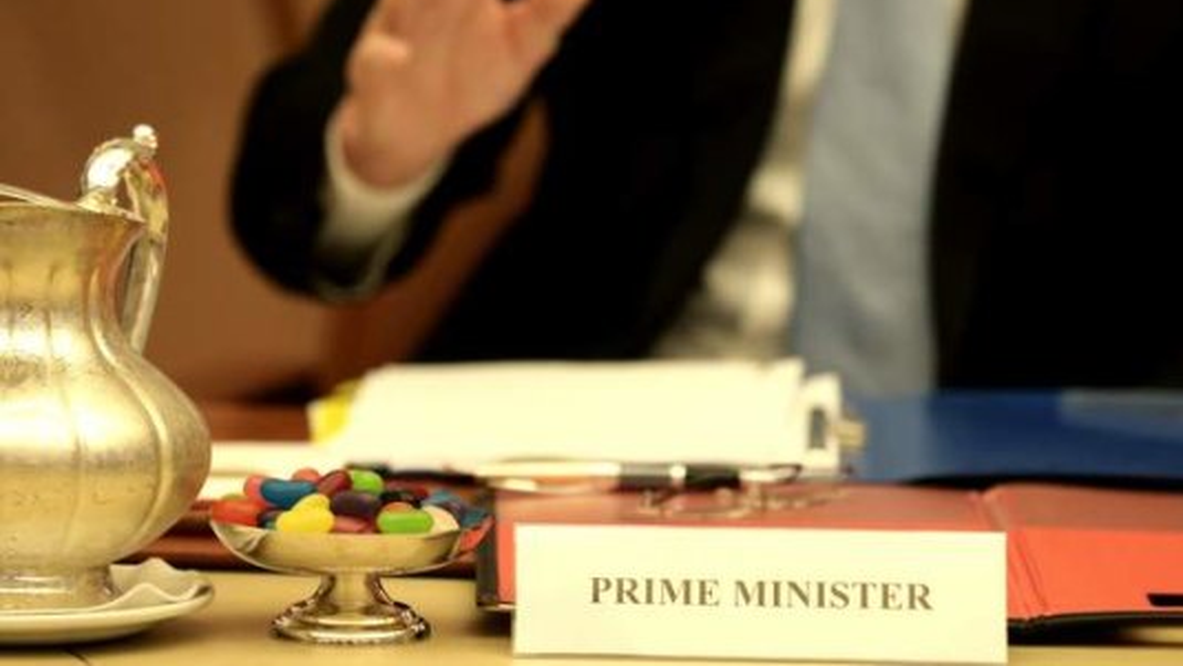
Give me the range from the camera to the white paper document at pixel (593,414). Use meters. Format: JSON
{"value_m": 1.71}
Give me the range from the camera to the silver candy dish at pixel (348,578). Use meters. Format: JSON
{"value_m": 1.27}
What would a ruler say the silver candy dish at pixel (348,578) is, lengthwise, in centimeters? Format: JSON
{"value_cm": 10}
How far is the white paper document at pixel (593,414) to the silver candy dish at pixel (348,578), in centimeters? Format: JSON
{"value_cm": 46}
